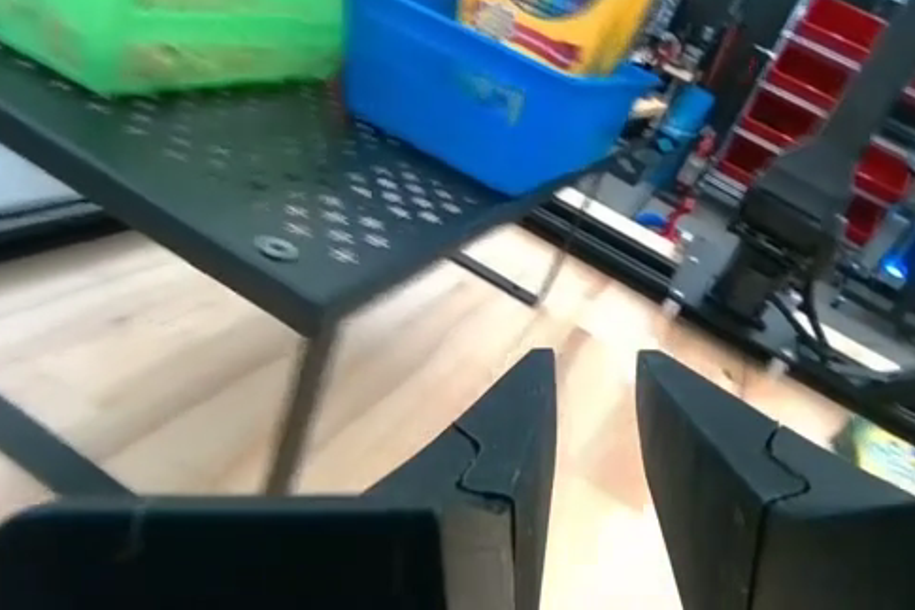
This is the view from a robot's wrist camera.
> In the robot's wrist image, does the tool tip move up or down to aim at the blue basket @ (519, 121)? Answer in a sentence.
For the jaws to point directly at the blue basket @ (519, 121), the camera frame direction is up.
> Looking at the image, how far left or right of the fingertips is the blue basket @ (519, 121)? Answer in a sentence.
The lateral move that lines the hand up with the blue basket @ (519, 121) is 0.8 in to the left.
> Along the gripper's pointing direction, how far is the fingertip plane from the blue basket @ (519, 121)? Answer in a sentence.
Moving straight along its axis, the tool tip reaches the level of the blue basket @ (519, 121) after 5.7 in.
